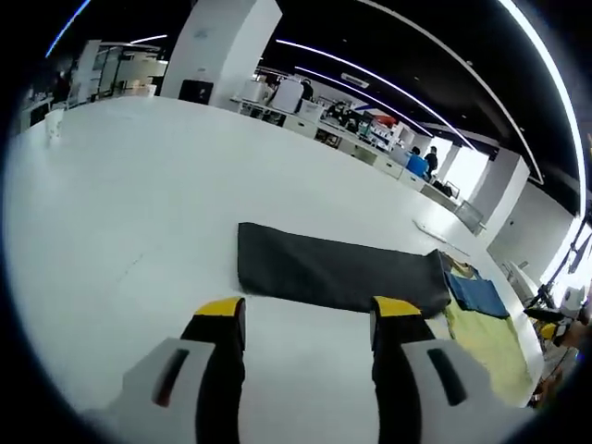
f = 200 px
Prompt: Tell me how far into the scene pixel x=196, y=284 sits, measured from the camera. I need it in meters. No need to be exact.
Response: Judging by eye, pixel x=196, y=284 is 0.13 meters from the camera.

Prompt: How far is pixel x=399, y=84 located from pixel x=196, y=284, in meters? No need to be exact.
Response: Pixel x=399, y=84 and pixel x=196, y=284 sit about 5.55 meters from each other.

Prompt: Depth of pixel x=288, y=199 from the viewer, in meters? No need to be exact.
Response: Judging by eye, pixel x=288, y=199 is 0.30 meters from the camera.

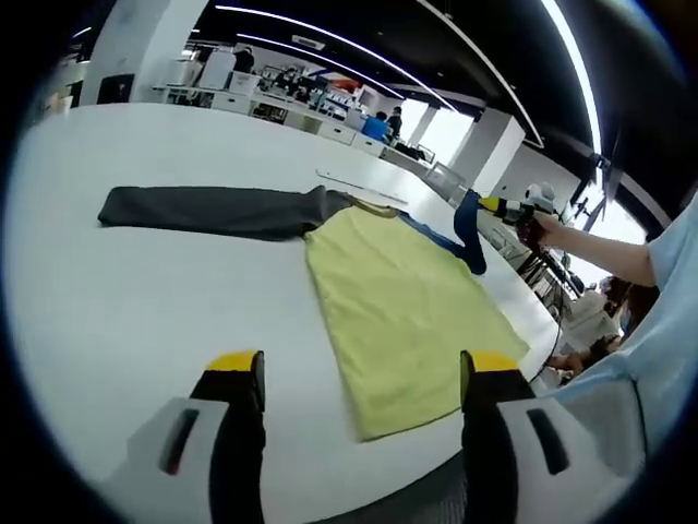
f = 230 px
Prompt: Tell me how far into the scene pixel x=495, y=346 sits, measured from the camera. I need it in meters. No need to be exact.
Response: Judging by eye, pixel x=495, y=346 is 0.29 meters from the camera.

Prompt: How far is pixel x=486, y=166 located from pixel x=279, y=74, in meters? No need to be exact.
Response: Pixel x=486, y=166 and pixel x=279, y=74 sit about 5.13 meters from each other.

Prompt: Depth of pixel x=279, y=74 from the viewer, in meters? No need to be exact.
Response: Judging by eye, pixel x=279, y=74 is 4.00 meters from the camera.

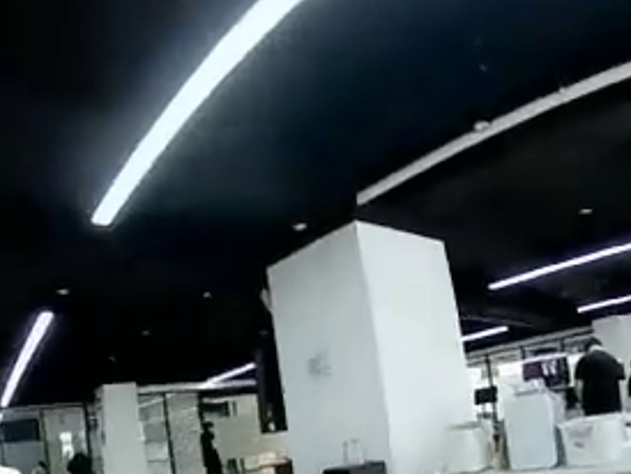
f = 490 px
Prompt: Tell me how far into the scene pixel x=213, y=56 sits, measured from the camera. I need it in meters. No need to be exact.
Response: Judging by eye, pixel x=213, y=56 is 1.76 meters from the camera.

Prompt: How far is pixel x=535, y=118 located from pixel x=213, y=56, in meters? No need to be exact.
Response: Pixel x=535, y=118 and pixel x=213, y=56 sit about 1.86 meters from each other.

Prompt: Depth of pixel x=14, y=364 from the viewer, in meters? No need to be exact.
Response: Judging by eye, pixel x=14, y=364 is 4.85 meters from the camera.

